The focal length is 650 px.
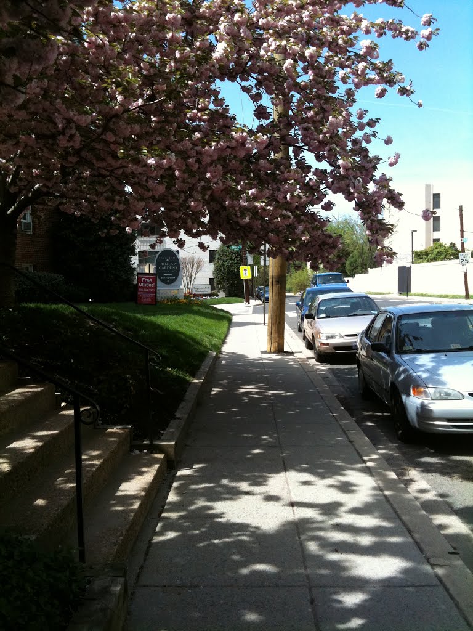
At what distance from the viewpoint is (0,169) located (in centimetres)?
954

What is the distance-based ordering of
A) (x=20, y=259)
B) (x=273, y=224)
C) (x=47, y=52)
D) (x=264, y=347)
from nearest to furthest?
(x=47, y=52)
(x=273, y=224)
(x=264, y=347)
(x=20, y=259)

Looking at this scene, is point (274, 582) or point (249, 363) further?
point (249, 363)

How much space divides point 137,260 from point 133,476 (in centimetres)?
5040

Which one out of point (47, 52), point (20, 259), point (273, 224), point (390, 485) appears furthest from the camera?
point (20, 259)

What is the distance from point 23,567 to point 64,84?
5.47m

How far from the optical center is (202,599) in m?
3.95

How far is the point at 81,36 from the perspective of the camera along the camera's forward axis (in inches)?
183

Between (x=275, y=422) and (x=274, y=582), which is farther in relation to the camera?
(x=275, y=422)

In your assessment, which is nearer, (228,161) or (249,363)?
(228,161)

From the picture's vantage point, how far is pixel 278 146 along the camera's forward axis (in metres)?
8.91

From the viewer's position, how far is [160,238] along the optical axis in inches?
434

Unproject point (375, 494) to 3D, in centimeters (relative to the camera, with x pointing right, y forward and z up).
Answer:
(126, 585, -162)

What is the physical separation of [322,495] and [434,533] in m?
1.19

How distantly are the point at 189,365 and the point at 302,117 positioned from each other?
5.31 meters

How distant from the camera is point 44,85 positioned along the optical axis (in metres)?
6.52

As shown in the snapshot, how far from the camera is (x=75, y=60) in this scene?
6.82 meters

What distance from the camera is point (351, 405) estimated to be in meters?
10.5

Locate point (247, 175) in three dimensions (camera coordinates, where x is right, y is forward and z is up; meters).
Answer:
(0.15, 8.69, 1.87)

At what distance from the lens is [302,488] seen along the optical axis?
6.05 meters

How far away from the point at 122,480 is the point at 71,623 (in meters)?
2.69

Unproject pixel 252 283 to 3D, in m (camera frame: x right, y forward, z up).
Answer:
(1.83, 72.69, 3.56)

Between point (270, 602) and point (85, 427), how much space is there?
3179mm
